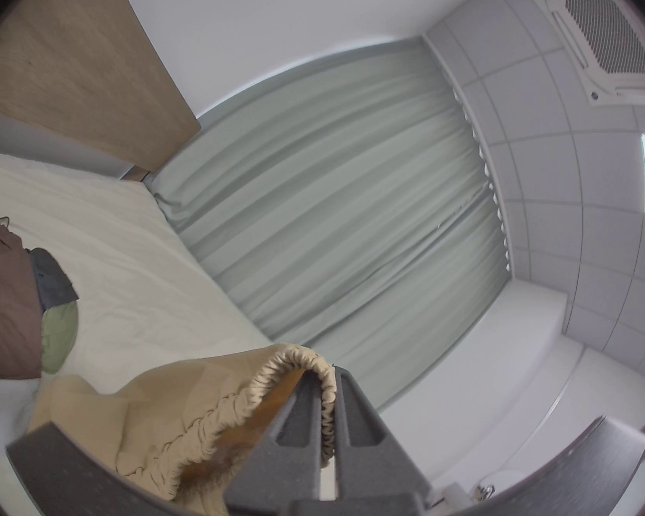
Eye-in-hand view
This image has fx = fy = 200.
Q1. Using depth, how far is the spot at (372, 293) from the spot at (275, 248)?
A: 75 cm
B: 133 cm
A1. A: 75 cm

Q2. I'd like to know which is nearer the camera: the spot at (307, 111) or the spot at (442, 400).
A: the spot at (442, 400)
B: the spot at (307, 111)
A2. B: the spot at (307, 111)

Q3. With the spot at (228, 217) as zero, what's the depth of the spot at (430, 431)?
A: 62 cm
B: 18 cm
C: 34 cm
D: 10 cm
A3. B: 18 cm

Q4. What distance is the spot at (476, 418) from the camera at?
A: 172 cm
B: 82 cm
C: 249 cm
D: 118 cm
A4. D: 118 cm

